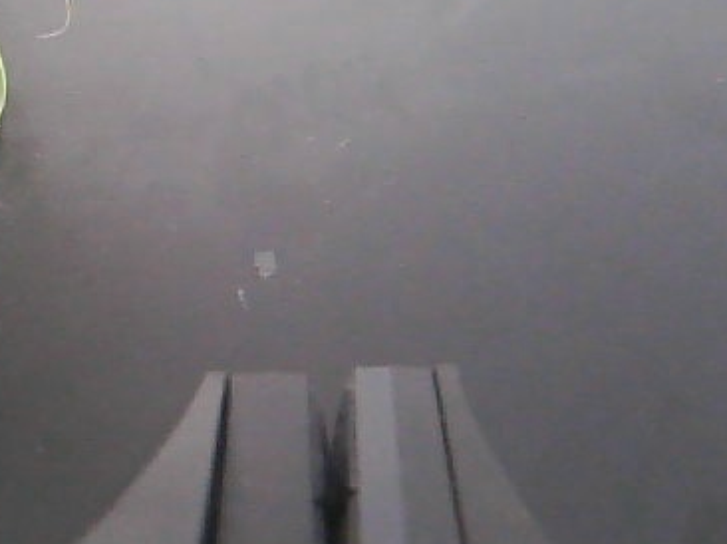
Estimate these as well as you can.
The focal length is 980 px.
What is the distance between the camera and pixel <326, 134>? [inches] 16.1
Please tell me whether pixel <324, 64> or pixel <255, 356> is farther from the camera. pixel <324, 64>
Pixel <618, 284> — depth? [inches] 12.5
How far away from the viewer does pixel <50, 396> sit? [inches] 12.2
distance from camera to pixel <249, 280>? [inches] 13.5
How long would a straight line from pixel <618, 284> to pixel <642, 354> be? [inches] 1.2
